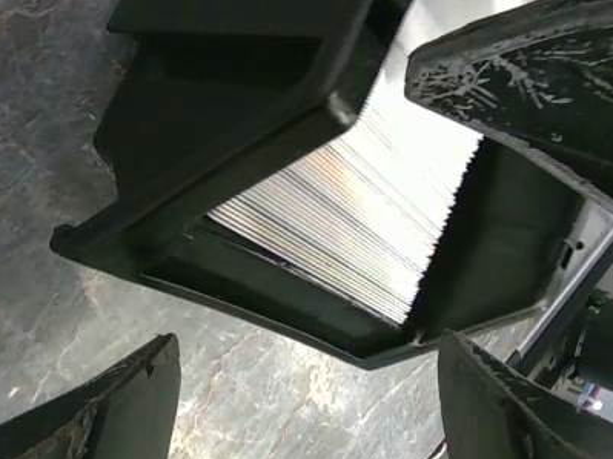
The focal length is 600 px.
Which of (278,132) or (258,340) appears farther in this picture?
(258,340)

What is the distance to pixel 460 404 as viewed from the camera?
4.85 inches

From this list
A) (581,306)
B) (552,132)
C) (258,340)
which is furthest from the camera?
(581,306)

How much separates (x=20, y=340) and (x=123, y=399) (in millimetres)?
59

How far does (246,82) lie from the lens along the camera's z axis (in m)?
0.115

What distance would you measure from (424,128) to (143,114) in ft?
0.238

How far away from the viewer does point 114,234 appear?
11.0cm

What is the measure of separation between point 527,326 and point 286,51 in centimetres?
32.0

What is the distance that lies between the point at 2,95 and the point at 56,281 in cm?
4.6

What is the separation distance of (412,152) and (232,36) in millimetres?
64

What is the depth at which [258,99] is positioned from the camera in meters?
0.111

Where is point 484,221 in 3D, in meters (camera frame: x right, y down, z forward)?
(0.052, -0.002, 0.176)

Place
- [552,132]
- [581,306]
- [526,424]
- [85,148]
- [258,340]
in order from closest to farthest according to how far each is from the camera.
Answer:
[526,424], [552,132], [85,148], [258,340], [581,306]

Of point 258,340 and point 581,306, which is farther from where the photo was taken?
point 581,306

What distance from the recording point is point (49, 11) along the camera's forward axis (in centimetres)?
13.5

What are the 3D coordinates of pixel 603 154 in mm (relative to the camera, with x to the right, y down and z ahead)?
(61, -15, 124)

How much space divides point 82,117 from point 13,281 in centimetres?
4.2

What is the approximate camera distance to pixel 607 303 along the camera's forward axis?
1.371 feet

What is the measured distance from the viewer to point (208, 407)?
197 mm

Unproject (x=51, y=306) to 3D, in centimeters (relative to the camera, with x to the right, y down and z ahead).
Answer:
(-6.4, 1.9, 15.0)

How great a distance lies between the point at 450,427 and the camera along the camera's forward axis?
131mm

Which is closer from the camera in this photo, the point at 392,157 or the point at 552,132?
the point at 552,132

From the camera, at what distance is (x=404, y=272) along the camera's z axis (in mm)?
167
